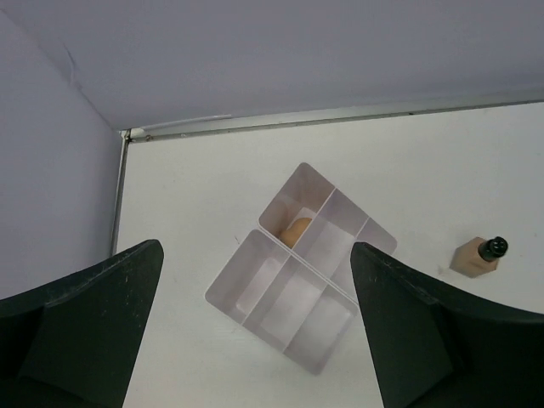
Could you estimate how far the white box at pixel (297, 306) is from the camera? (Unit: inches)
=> Roughly 17.9 inches
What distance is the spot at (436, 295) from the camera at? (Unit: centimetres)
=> Roughly 8.4 centimetres
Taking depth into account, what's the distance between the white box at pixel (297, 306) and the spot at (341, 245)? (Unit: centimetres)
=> Roughly 10.7 centimetres
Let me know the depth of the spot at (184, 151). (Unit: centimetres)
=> Roughly 57.4 centimetres
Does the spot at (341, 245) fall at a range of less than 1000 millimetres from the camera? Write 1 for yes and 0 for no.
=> 1
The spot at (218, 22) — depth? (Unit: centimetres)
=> Roughly 40.6 centimetres
